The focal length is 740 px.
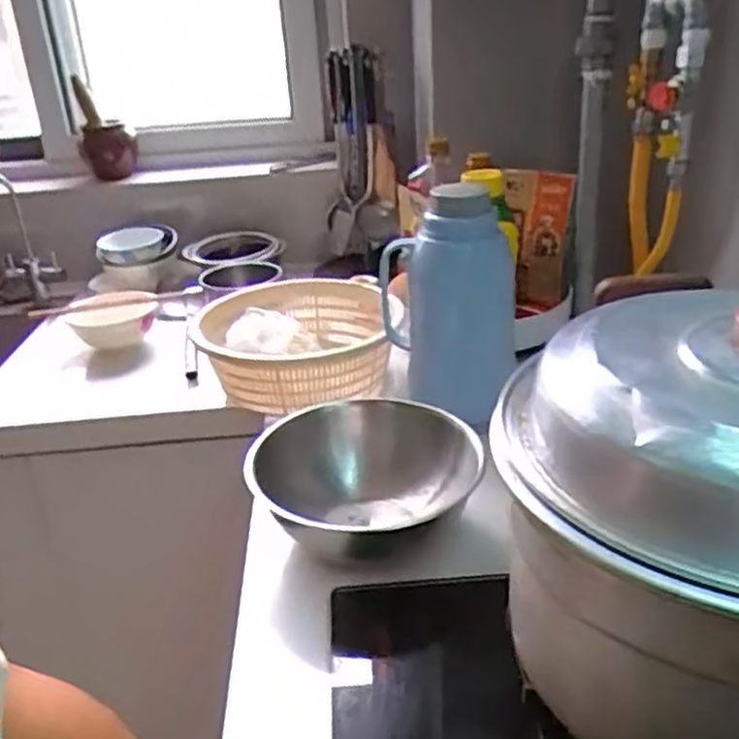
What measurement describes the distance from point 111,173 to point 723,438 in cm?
142.5

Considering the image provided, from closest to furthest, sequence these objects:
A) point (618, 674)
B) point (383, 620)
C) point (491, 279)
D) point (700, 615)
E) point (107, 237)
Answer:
point (700, 615)
point (618, 674)
point (383, 620)
point (491, 279)
point (107, 237)

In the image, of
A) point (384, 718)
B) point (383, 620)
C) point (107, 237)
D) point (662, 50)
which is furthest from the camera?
point (107, 237)

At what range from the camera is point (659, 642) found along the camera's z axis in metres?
0.338

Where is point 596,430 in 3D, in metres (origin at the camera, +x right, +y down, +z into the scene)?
(0.113, 0.030, 0.368)

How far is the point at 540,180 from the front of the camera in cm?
115.0

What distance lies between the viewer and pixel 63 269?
140.5 centimetres

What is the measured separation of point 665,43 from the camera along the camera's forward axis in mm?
927

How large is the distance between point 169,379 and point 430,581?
0.748 meters

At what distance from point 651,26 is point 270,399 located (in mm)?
651

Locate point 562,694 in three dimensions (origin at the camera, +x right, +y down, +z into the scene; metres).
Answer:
(0.107, 0.180, 0.412)

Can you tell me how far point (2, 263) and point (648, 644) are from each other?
1.430 metres

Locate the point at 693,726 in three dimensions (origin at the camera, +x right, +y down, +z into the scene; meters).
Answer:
(0.152, 0.167, 0.349)

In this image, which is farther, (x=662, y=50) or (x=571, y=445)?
(x=662, y=50)

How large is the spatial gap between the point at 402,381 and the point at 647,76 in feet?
1.735

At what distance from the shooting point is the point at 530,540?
0.404 m

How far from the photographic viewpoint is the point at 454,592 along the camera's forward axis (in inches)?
25.39

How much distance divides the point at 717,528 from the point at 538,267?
0.870 meters

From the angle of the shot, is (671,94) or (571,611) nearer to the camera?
(571,611)

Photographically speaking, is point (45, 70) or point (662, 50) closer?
point (662, 50)

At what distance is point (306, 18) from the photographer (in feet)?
5.012

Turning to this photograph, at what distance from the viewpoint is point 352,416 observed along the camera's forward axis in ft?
2.622

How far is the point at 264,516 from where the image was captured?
0.662 m
